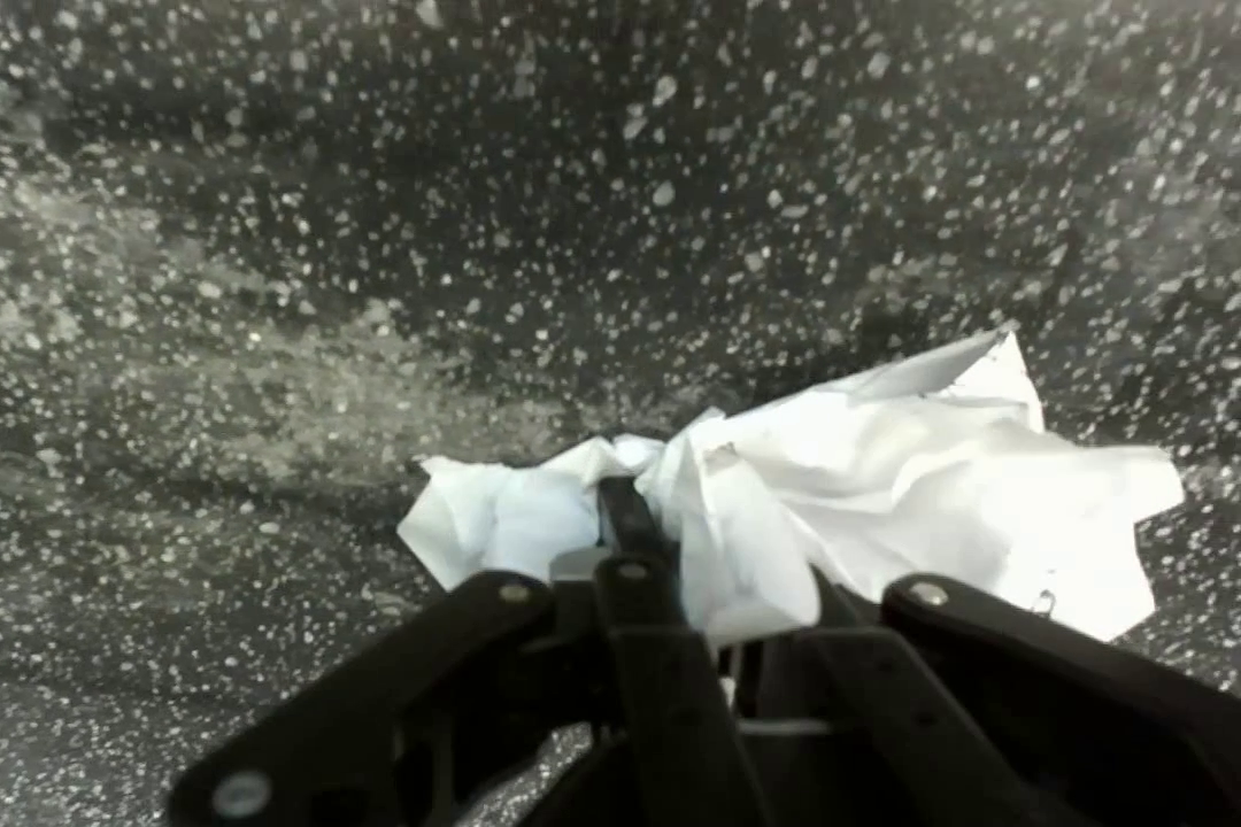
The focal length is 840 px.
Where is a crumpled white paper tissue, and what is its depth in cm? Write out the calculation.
Pixel: (943, 494)
Endpoints: (420, 494), (1182, 480)
Size in pixels = √((1182 − 420)² + (494 − 480)²) = 762 px
True size ≈ 14.2 cm
Distance from the camera = focal length × true size / size in pixels = 840 × 14.2 / 762 = 15.7 cm
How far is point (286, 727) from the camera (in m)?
0.088
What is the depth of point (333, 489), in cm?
18.1
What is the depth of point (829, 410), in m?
0.150
